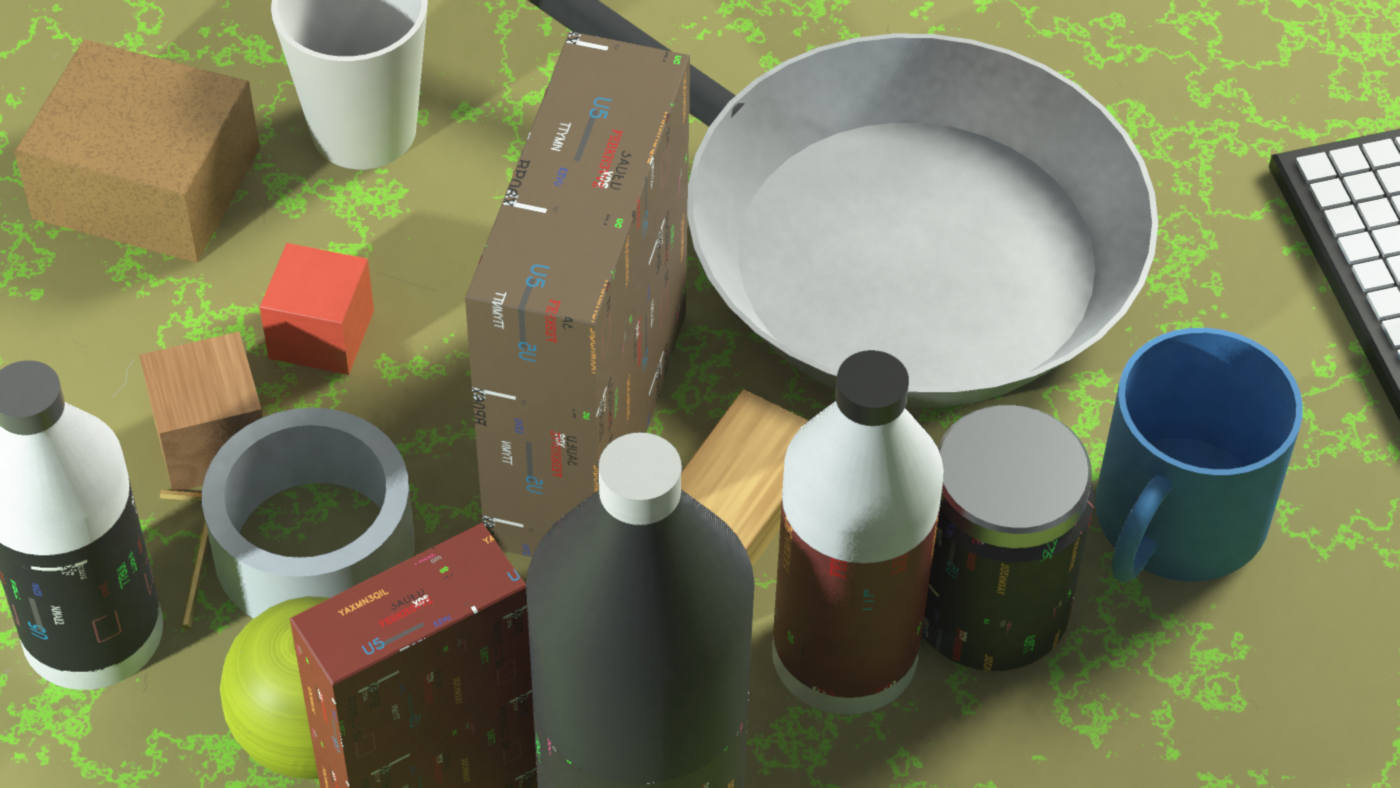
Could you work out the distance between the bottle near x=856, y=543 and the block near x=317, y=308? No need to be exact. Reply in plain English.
approx 0.3 meters
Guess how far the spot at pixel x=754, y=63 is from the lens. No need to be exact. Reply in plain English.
Around 1.6 meters.
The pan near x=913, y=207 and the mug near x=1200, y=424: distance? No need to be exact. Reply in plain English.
It comes to 0.2 meters.
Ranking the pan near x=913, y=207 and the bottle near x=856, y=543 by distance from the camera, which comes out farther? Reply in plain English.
The pan is further.
